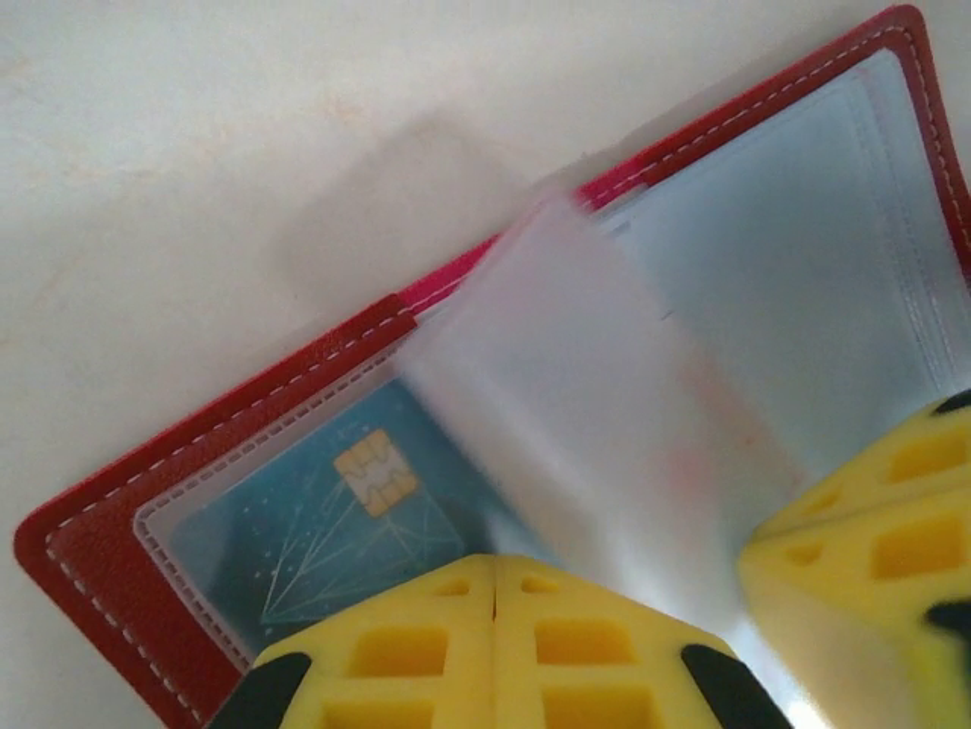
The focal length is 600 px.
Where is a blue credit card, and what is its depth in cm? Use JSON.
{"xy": [372, 501], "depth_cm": 8.5}
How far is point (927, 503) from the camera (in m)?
0.070
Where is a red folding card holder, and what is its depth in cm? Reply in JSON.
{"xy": [76, 545], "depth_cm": 7.8}
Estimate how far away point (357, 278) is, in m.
0.085
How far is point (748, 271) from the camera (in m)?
0.104
